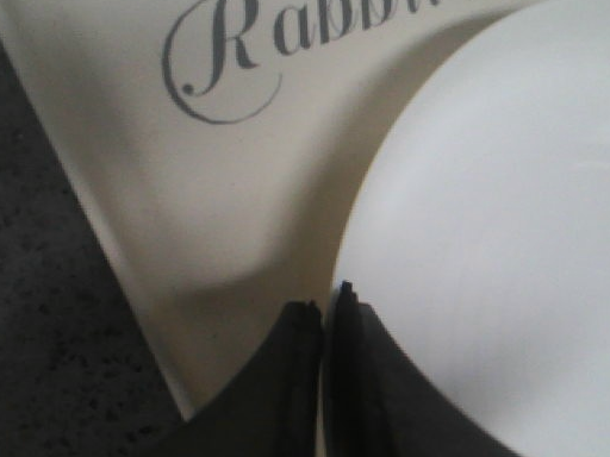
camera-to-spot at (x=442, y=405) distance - 8.3 centimetres
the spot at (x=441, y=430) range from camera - 7.5 centimetres
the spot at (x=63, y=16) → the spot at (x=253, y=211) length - 6.1 centimetres
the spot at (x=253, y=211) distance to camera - 14.0 centimetres
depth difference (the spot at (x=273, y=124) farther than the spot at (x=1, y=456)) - 2.2 centimetres
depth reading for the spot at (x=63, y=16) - 13.4 centimetres
